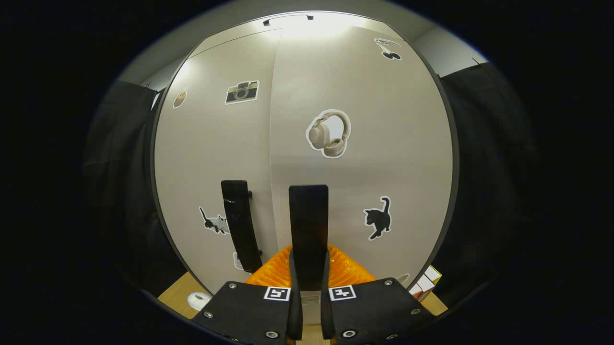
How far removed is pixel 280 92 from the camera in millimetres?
150

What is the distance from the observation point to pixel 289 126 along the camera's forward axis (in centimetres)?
15.3

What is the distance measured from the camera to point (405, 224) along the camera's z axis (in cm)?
16.6

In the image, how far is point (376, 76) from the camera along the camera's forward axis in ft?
0.49

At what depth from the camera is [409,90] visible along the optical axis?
5.94 inches

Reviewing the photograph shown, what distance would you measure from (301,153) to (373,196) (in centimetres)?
9.6

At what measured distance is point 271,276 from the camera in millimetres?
85

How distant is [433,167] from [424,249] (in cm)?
15.6

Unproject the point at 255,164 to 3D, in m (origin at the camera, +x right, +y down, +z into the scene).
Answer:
(-0.059, -0.015, 0.165)

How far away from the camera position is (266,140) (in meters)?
0.16

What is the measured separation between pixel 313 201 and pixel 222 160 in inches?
4.93

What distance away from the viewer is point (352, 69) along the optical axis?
148mm

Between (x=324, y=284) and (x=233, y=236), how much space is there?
4.25 inches

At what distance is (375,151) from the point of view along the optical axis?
0.16 meters

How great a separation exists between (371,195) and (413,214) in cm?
7.8

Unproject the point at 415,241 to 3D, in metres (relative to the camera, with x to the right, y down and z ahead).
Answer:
(0.163, 0.113, 0.170)

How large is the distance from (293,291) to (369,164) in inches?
5.93

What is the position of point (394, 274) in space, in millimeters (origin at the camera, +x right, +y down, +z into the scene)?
(143, 186, 173)
